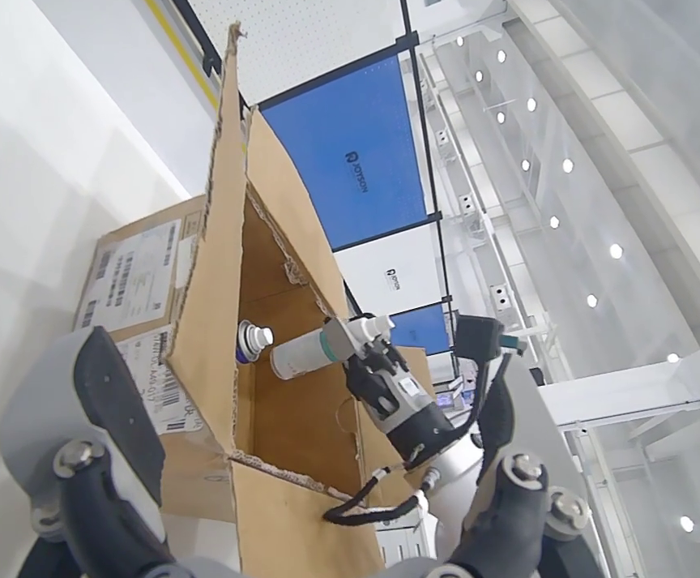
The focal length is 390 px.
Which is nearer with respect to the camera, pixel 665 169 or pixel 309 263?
pixel 309 263

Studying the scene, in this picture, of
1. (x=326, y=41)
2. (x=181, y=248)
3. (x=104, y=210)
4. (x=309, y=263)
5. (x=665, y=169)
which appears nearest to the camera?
(x=181, y=248)

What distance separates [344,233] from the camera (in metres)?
3.435

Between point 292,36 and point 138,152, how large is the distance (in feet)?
6.801

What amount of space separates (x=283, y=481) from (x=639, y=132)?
8.255 meters

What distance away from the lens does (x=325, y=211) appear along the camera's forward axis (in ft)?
10.500

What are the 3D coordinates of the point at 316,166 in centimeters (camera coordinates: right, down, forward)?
(-24.3, -86.7, 285.9)

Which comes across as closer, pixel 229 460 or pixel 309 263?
pixel 229 460

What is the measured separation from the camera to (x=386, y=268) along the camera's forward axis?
3.872 m

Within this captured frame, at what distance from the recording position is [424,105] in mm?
2651

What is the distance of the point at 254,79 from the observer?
7.590 ft

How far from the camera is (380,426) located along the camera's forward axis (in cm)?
34.1

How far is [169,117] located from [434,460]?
1888 mm

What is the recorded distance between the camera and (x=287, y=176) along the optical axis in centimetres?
44.7

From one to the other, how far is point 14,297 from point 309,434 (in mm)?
383

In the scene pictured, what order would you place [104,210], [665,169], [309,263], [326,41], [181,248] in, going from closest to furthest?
[181,248] → [104,210] → [309,263] → [326,41] → [665,169]

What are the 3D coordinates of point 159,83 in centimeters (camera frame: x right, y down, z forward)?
(-84.3, -91.4, 171.2)

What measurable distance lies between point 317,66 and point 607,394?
600.6 cm

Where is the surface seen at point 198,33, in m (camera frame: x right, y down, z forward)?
(-0.796, -1.336, 2.063)

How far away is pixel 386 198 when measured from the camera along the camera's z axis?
317.9 cm

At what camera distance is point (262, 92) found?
237.7 cm

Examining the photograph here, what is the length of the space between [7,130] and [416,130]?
2719mm
